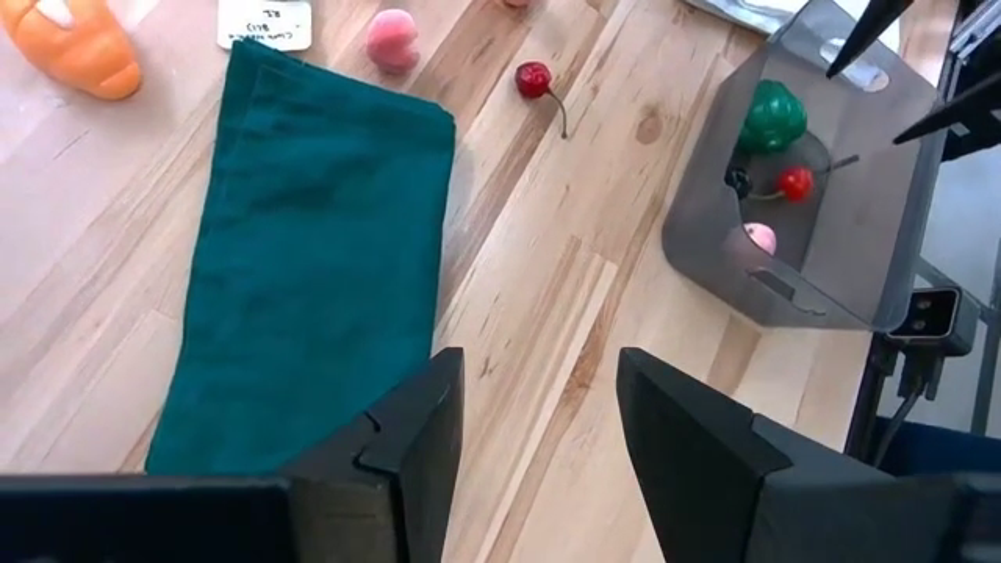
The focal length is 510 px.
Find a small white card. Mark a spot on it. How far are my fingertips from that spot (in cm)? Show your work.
Where the fingertips would meet: at (550, 375), depth ~ 11.0 cm
Small white card: at (272, 22), depth ~ 29.3 cm
Ahead = object depth - fingertip depth = 29.3 - 11.0 = 18.3 cm
Right of the fingertips ~ -14.4 cm
Down from the fingertips ~ -17.3 cm
Straight-line distance = sqrt(ahead**2 + right**2 + down**2) = sqrt(18.3**2 + (-14.4)**2 + (-17.3)**2) = 29.0 cm
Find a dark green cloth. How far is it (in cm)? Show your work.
Position in the image: (315, 288)
Opposite edges: (194, 256), (436, 306)
Apparent size = sqrt((436 - 194)**2 + (306 - 256)**2) = 247 px
True size ~ 12.5 cm
Distance = focal length * true size / apparent size = 510 * 12.5 / 247 = 25.8 cm
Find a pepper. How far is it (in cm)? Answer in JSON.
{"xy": [773, 127], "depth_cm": 36.1}
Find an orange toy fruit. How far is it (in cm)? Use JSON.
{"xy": [68, 33], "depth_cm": 23.3}
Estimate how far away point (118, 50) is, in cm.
24.6
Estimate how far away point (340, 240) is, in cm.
27.5
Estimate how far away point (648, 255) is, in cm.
35.4
